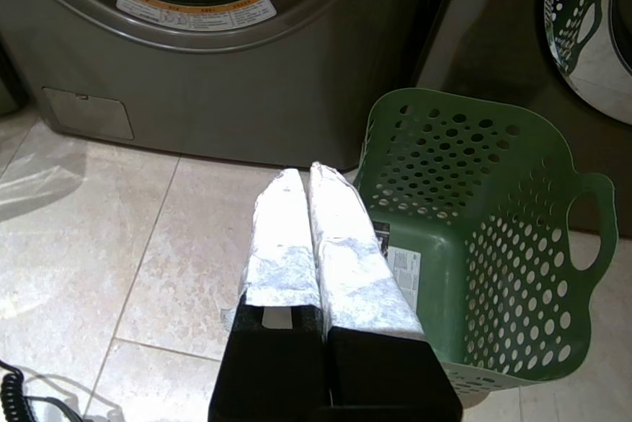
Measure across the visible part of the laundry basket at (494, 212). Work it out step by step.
Actual size: about 39.2 cm
Opposite edges: (446, 93), (562, 377)
Apparent size = sqrt((562 - 446)^2 + (377 - 93)^2) = 307 px
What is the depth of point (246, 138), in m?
0.898
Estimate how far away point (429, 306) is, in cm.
84.0
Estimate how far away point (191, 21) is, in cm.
71.5
